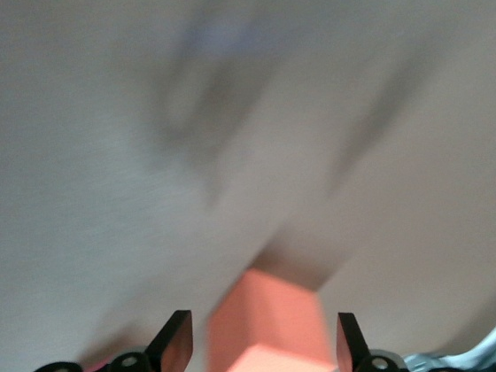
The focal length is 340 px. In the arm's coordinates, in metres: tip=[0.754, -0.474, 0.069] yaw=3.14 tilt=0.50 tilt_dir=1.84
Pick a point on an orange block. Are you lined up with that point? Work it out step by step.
Orange block: pixel (268, 350)
Spot straight below the gripper: (253, 242)
Error right in the image ≈ 0.002 m
Error up in the image ≈ -0.031 m
Image right, in the arm's axes = (cos(yaw), sin(yaw)) = (cos(3.14), sin(3.14)) = (-1.000, 0.002)
Image up, in the arm's axes = (-sin(yaw), cos(yaw)) = (-0.002, -1.000)
Move = error right · image right + error up · image up = 0.002 · (-1.000, 0.002) + (-0.031) · (-0.002, -1.000) = (-0.002, 0.031) m
New position = tip + move = (0.754, -0.474) + (-0.002, 0.031) = (0.752, -0.443) m
Length of the move = √((-0.002)² + 0.031²) = 0.031 m
Lined up (within 0.02 m)? 0.031 ≥ 0.02, so no
